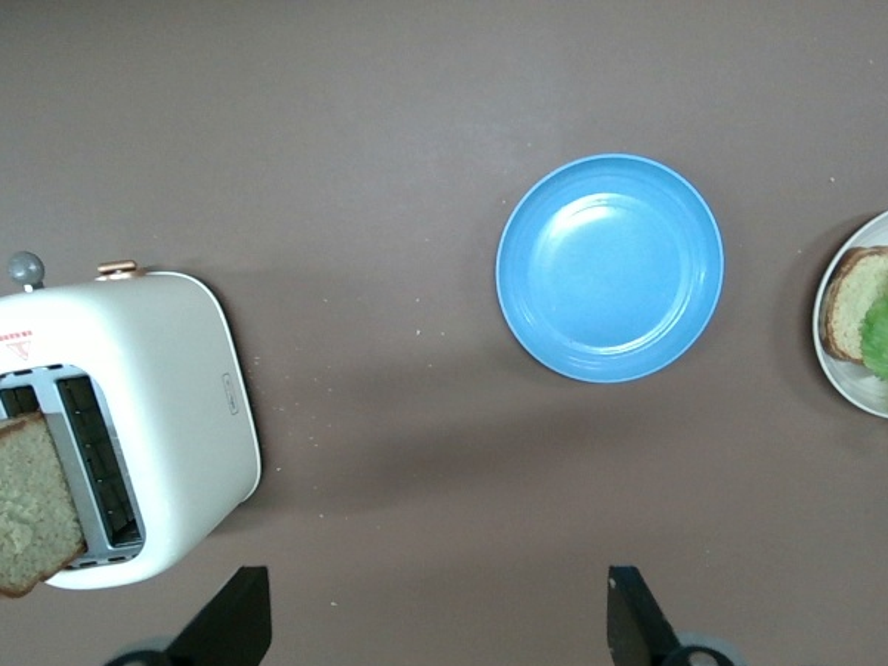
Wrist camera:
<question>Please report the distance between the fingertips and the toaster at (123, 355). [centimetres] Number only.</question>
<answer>32.6</answer>
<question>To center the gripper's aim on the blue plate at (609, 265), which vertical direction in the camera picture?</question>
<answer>up</answer>
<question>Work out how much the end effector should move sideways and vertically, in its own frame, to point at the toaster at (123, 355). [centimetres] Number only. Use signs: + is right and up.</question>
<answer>[-23.1, 4.6]</answer>
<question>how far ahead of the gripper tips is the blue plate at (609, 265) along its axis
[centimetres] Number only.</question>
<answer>36.1</answer>
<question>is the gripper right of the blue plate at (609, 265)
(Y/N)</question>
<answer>N</answer>
